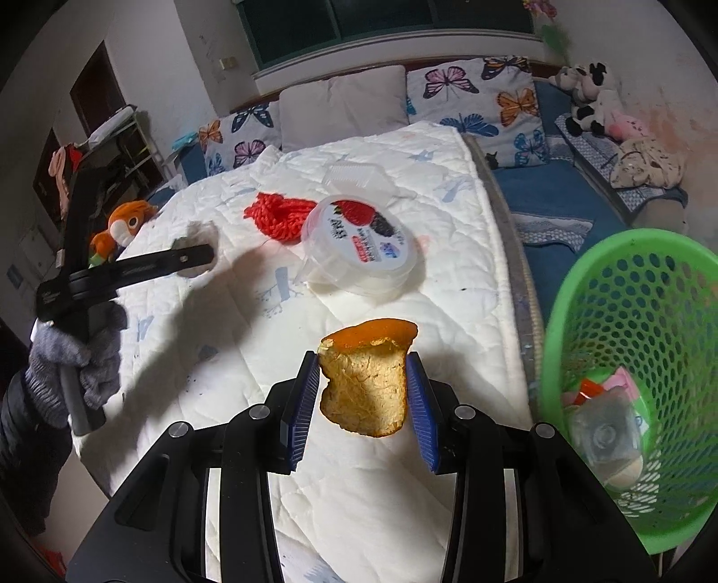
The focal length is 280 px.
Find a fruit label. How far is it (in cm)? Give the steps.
Position in the image: (375, 243)
Edge pixels: (325, 208), (403, 265)
Size in pixels = √((403 - 325)² + (265 - 208)²) = 97 px
Real size ≈ 7.2 cm
Distance = focal length · real size / size in pixels = 280 · 7.2 / 97 = 20.8 cm
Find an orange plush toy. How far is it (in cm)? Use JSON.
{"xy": [138, 215], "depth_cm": 53.6}
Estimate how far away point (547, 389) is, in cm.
13.5
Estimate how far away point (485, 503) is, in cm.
4.2
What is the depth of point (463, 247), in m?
0.23
